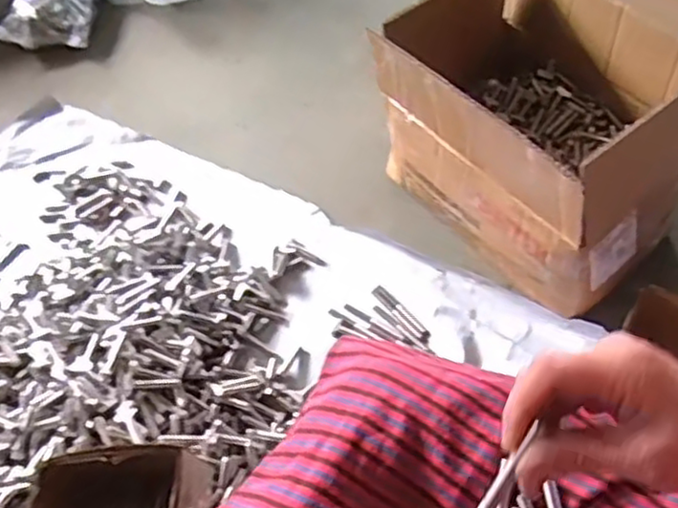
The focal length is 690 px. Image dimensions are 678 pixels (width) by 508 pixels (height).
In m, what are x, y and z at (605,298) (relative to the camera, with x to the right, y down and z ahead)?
(0.332, 0.055, 0.815)

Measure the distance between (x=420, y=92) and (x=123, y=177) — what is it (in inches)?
20.94

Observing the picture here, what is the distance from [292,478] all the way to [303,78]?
859mm

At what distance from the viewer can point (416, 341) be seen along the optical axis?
859 mm

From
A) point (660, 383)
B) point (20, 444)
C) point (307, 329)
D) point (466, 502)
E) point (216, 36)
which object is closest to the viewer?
point (660, 383)

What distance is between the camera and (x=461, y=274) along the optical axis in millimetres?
888

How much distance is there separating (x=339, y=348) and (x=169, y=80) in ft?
2.79

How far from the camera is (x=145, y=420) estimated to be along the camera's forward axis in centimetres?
77.6

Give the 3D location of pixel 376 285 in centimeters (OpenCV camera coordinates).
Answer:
(5.1, 4.1, 90.9)

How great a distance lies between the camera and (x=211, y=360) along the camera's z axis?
867 millimetres

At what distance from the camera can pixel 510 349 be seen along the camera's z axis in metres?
0.81

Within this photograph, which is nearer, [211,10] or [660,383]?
[660,383]

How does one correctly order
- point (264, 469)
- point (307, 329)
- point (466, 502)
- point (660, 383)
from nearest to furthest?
point (660, 383)
point (466, 502)
point (264, 469)
point (307, 329)

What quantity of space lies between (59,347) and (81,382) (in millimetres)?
63

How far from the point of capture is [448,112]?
74.4cm

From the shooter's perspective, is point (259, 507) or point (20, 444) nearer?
point (259, 507)

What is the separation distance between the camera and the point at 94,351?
838 millimetres

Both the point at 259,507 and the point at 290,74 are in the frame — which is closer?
the point at 259,507

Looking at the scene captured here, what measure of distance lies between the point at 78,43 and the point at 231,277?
0.61m

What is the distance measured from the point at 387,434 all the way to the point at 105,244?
2.338 feet

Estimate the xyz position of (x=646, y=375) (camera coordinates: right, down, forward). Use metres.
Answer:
(0.130, 0.052, 0.274)

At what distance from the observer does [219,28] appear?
4.387 feet

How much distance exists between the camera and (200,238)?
1.00m
